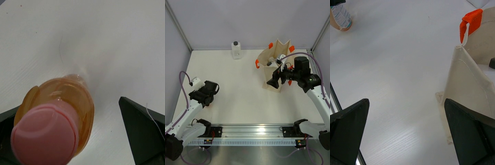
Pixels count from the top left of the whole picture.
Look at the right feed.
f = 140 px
Q: the depth at the spot at pixel (414, 13)?
A: 513 millimetres
Q: Let me know the depth of the bag seen at (475, 89).
A: 205 millimetres
Q: Calculate the distance from the spot at pixel (490, 116) to the spot at pixel (470, 20).
A: 152 millimetres
Q: please estimate depth for the spot at pixel (415, 154)
A: 376 millimetres
Q: Could you estimate how far the spot at pixel (470, 20) is from the camera?
A: 221 millimetres
Q: Let me know the depth of the spot at pixel (490, 116).
A: 175 millimetres
Q: I'm trying to figure out if the spot at pixel (371, 34) or the spot at pixel (460, 92) is closer to the camera. Which?
A: the spot at pixel (460, 92)
